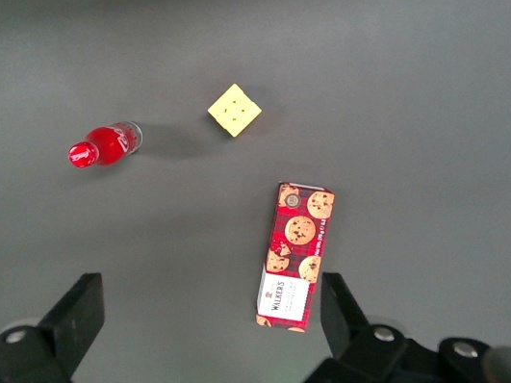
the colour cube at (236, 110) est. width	5.7 cm
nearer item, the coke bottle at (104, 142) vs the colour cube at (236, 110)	the coke bottle
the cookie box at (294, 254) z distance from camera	59.1 cm
